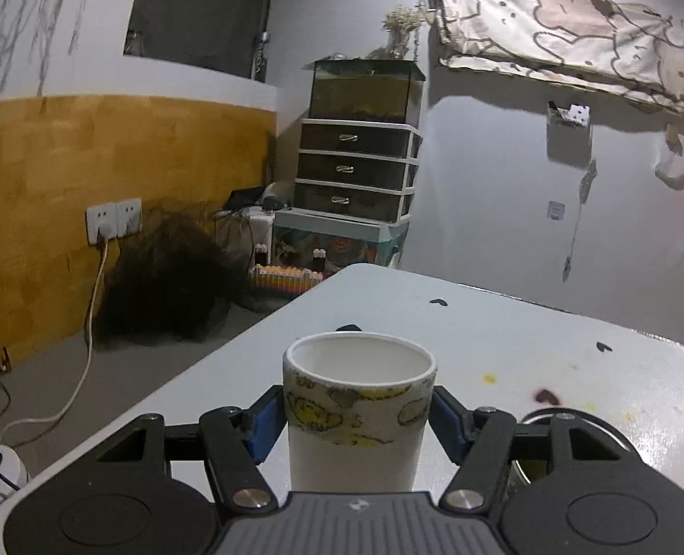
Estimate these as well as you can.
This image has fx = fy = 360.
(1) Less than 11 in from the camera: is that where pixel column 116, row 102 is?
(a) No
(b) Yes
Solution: a
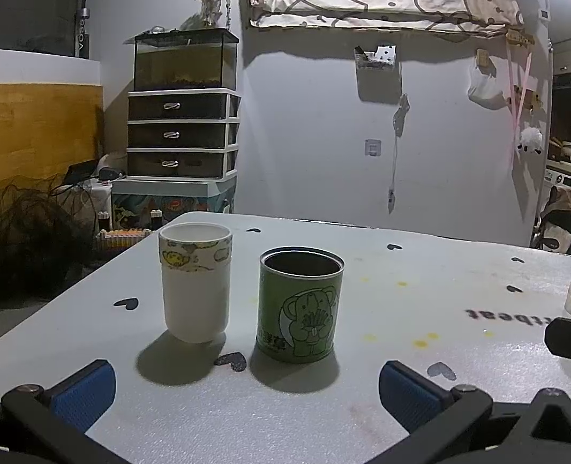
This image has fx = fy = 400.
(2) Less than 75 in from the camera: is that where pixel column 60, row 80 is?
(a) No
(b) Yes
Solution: b
